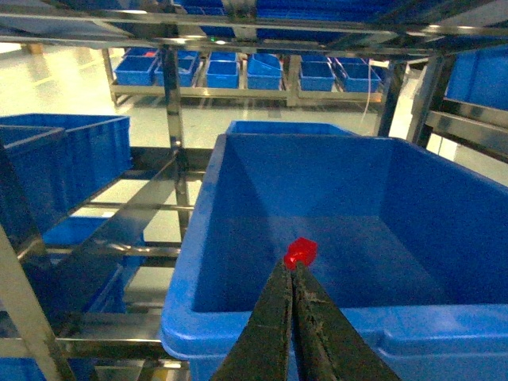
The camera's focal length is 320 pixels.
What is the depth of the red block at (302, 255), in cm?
54.1
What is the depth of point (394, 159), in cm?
61.4
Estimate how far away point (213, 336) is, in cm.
16.2
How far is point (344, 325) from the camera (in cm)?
7.2
